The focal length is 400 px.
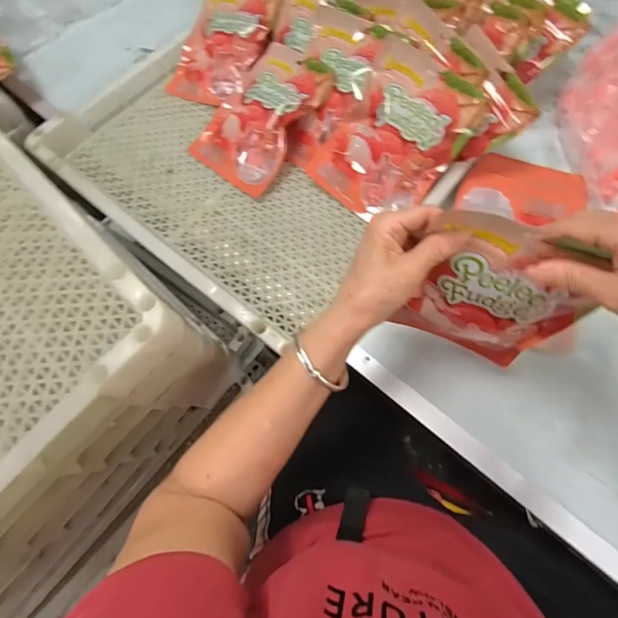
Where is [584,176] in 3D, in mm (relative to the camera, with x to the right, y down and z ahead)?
(389, -189, 502)

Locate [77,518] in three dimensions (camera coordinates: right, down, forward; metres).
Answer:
(-0.238, 0.211, 0.476)

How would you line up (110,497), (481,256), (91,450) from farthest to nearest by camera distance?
(110,497), (91,450), (481,256)

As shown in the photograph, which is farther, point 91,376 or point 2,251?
point 2,251

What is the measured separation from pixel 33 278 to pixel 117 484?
24.7 cm

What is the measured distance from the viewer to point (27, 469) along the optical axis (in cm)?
33.9

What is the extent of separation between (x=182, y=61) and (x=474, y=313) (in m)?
0.614

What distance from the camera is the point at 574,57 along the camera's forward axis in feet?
1.909

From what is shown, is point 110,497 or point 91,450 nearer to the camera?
point 91,450

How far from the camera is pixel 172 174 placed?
57.8cm

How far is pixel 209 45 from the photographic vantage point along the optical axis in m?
0.598

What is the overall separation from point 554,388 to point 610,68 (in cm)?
47.1

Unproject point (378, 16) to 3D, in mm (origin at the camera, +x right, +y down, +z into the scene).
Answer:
(98, -409, 488)

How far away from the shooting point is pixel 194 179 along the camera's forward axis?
0.573 metres

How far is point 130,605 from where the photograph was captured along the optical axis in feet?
0.743

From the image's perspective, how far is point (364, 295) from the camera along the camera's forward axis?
0.299m

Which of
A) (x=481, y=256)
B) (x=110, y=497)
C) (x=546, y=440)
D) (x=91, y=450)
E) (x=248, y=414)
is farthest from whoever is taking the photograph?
(x=110, y=497)

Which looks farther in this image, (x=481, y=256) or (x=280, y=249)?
(x=280, y=249)

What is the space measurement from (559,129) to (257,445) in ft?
1.986

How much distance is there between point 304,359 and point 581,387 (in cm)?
35.4

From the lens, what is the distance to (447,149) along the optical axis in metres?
0.469

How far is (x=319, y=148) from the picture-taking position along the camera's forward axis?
521 mm

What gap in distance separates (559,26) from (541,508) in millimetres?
612
